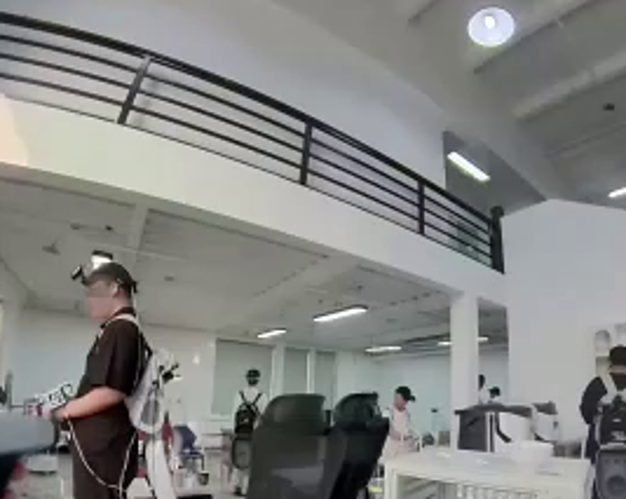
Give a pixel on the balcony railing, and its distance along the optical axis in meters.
(188,111), 3.02 metres
